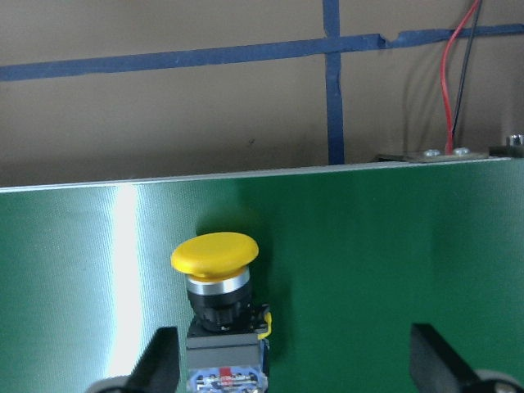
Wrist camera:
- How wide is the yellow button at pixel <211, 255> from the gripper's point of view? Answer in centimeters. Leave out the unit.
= 3.8
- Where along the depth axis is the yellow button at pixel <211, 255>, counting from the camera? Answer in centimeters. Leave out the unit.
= 16.8
